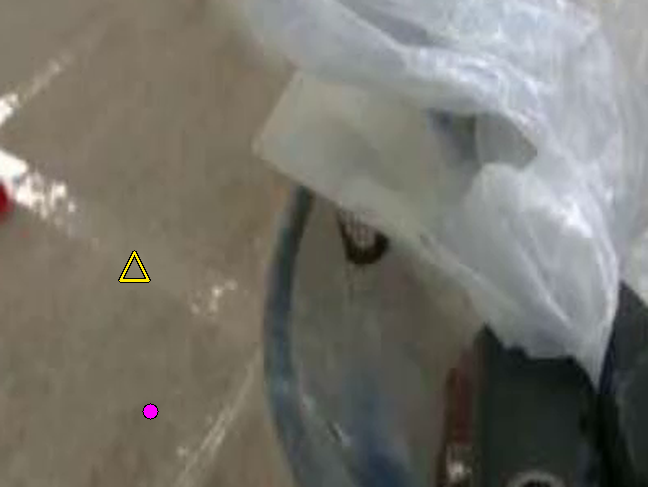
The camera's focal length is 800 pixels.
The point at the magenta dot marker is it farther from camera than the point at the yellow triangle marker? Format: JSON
{"value": false}
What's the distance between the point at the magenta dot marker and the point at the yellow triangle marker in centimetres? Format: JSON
{"value_cm": 17.1}
